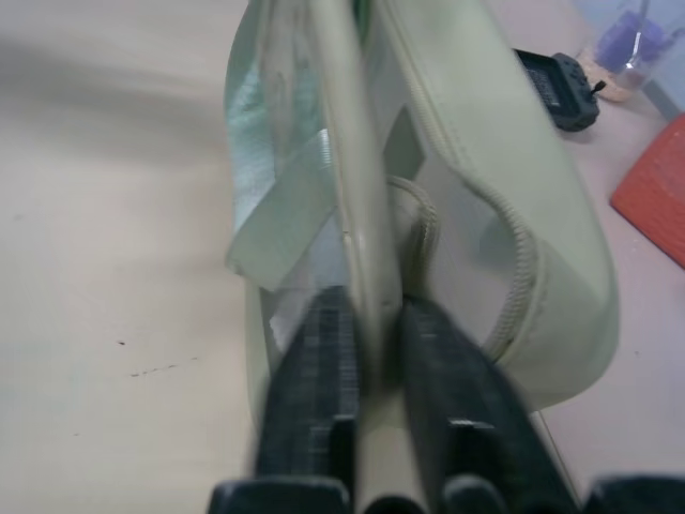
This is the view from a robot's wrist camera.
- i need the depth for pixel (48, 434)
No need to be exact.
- 18 cm
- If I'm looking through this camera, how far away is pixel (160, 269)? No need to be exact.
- 23 cm
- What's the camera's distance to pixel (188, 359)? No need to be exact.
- 21 cm
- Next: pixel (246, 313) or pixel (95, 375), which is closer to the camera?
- pixel (95, 375)
